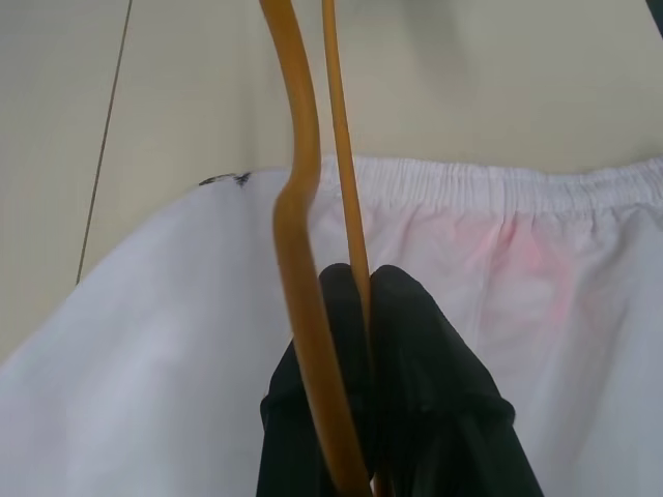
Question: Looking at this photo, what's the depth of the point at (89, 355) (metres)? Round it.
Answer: 0.22

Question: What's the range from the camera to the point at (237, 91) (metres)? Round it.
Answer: 0.29

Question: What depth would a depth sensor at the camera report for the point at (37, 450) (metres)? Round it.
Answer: 0.21

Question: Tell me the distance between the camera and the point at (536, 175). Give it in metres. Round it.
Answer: 0.24

